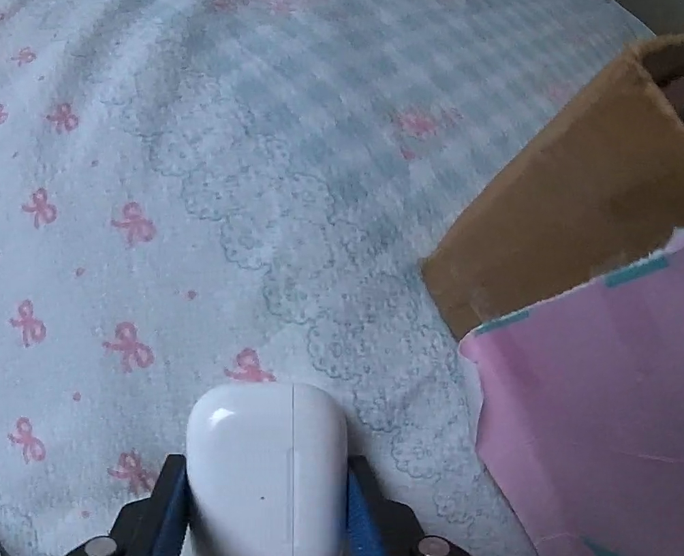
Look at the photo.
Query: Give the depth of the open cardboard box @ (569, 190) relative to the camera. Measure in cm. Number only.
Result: 7.8
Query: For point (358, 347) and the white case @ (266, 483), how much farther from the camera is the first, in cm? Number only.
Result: 2.9
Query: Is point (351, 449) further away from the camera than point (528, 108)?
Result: No
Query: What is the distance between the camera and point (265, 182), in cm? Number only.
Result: 12.8
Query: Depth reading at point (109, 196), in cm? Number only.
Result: 11.8
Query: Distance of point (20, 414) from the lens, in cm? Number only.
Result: 9.4
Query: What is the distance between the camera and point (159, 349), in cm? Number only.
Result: 10.9
